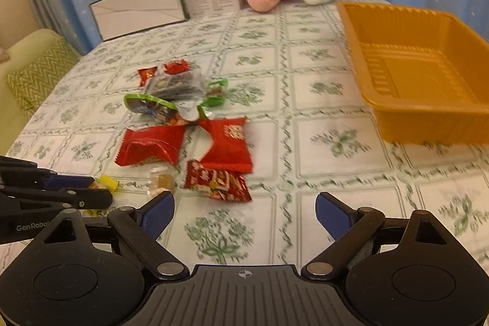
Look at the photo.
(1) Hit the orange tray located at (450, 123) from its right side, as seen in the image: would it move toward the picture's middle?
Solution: yes
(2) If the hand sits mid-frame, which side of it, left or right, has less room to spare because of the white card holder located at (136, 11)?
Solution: left
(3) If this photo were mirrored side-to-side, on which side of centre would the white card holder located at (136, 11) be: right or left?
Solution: right
